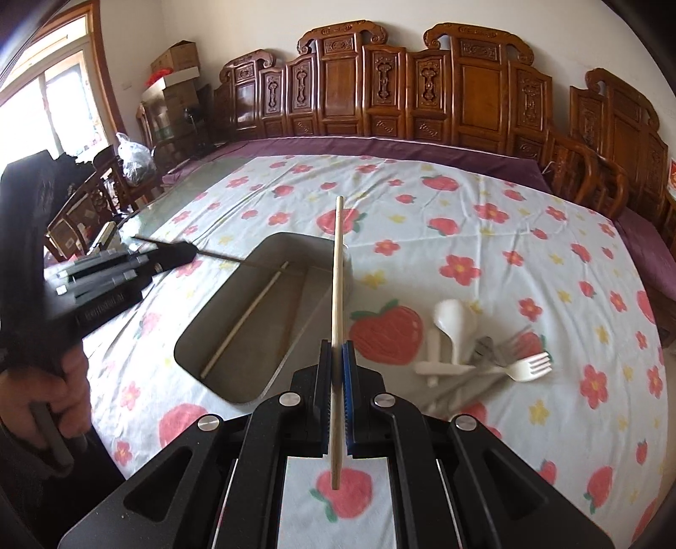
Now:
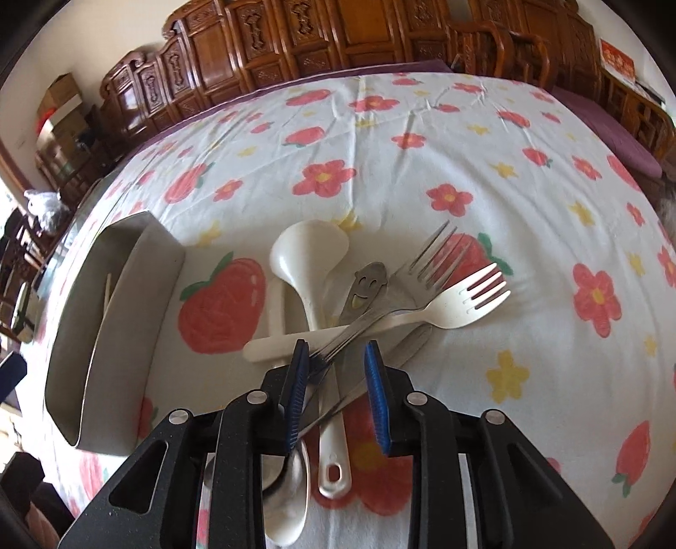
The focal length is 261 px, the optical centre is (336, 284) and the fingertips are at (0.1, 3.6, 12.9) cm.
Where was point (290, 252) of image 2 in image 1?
[450, 317]
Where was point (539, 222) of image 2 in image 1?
[574, 335]
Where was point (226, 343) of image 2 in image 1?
[392, 358]
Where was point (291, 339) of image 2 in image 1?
[443, 366]
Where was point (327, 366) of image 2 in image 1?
[458, 385]
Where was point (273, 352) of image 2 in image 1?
[433, 370]
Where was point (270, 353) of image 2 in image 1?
[431, 370]
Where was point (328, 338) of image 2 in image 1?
[461, 370]
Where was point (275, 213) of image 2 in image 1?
[428, 283]
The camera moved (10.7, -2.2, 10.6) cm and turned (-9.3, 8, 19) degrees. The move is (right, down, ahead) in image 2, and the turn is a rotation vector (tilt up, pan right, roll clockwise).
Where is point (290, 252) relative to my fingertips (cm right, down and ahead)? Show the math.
Match in image 1: (450, 317)
Lens distortion: too large to triangulate
Estimated depth ≈ 15.4 cm
Right of the camera = (x - centre x) * depth / focal length = (290 - 336) * 15.4 / 261 = -2.7 cm
Down from the camera = (y - centre y) * depth / focal length = (252 - 284) * 15.4 / 261 = -1.9 cm
Offset = (right, down, depth) - fingertips = (-2.7, -1.9, 15.4) - (0.1, 3.6, 12.9) = (-2.8, -5.5, 2.5) cm
Would the fingertips close on that exact spot? no
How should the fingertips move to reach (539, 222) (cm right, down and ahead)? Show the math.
Match in image 1: (574, 335)
Lens distortion: too large to triangulate
Estimated depth ≈ 15.0 cm
Right of the camera ≈ 15.5 cm
Down from the camera ≈ -4.8 cm
Offset = (right, down, depth) - fingertips = (15.5, -4.8, 15.0) - (0.1, 3.6, 12.9) = (15.4, -8.4, 2.1) cm
Would the fingertips close on that exact spot? no
